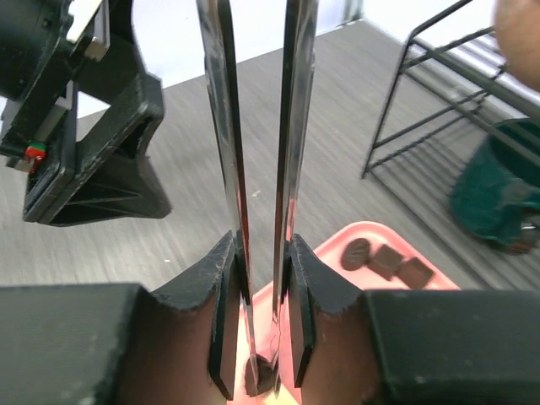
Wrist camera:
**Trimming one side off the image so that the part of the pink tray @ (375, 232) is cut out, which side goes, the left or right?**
right

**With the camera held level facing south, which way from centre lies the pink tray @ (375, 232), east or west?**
west

